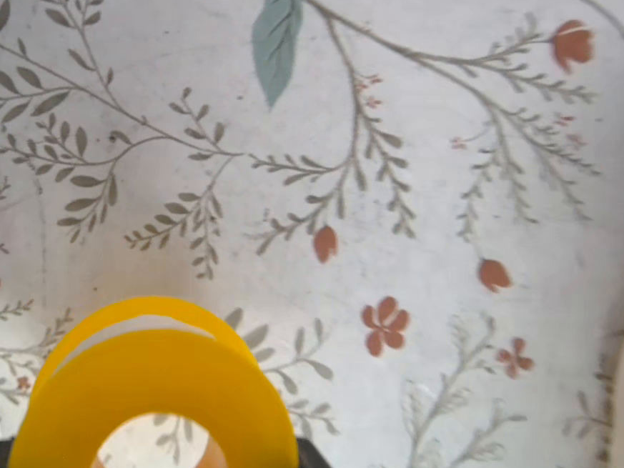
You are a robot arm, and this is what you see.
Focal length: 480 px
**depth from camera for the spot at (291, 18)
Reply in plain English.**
In this image, the depth of the spot at (291, 18) is roughly 15 centimetres.

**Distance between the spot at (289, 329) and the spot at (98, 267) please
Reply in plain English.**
The Euclidean distance from the spot at (289, 329) to the spot at (98, 267) measures 6 centimetres.

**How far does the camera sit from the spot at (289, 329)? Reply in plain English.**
The spot at (289, 329) appears at a camera distance of 15 centimetres.

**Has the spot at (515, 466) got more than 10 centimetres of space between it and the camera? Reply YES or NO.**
YES

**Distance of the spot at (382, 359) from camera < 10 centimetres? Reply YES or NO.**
NO

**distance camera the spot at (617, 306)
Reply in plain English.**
In this image, the depth of the spot at (617, 306) is roughly 20 centimetres.

